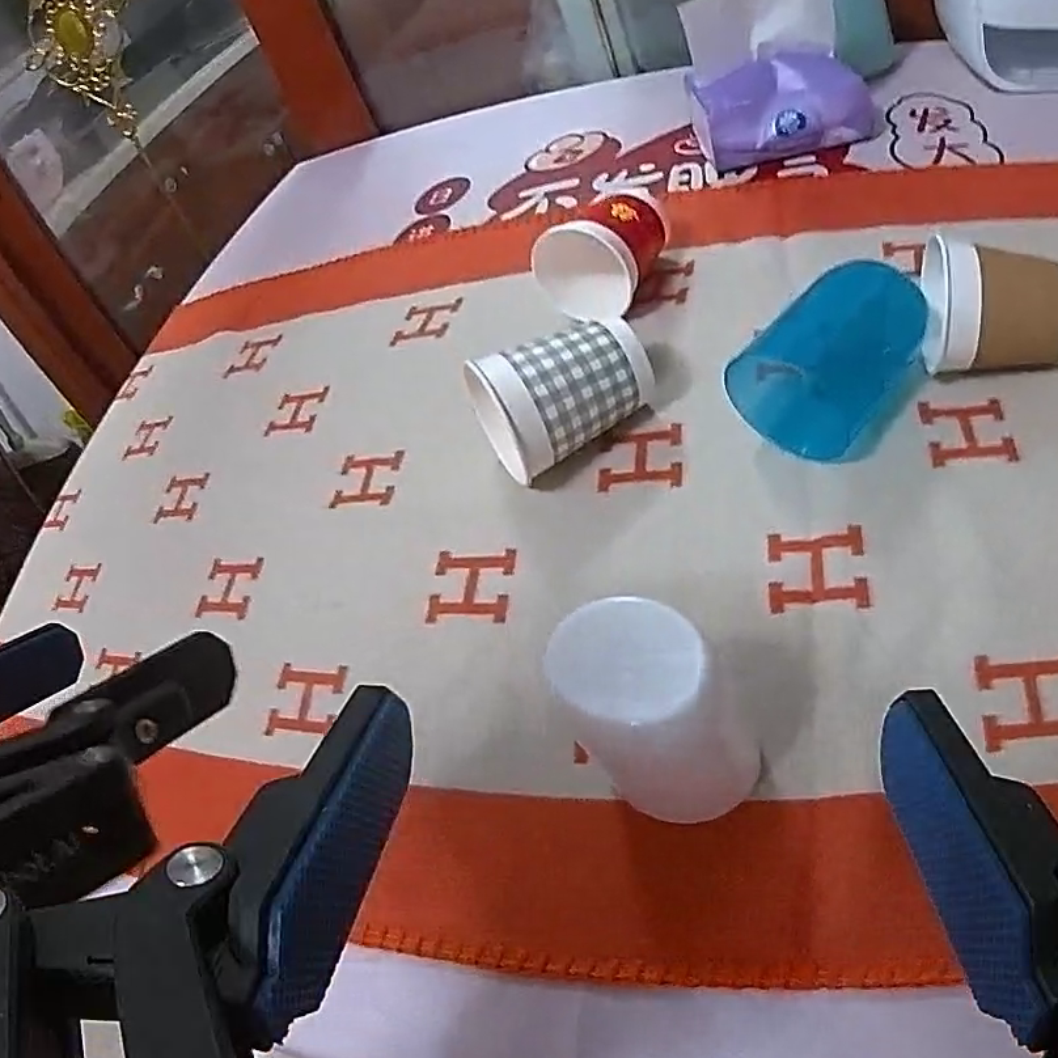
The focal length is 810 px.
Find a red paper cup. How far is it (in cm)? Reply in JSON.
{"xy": [592, 263], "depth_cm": 49.7}
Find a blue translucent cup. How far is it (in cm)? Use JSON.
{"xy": [824, 376], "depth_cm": 36.9}
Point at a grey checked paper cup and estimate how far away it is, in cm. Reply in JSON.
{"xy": [555, 393], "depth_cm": 41.1}
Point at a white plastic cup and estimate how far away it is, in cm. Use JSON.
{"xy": [627, 665], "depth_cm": 26.0}
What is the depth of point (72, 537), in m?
0.548
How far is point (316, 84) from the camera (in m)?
0.838
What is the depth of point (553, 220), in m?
0.633
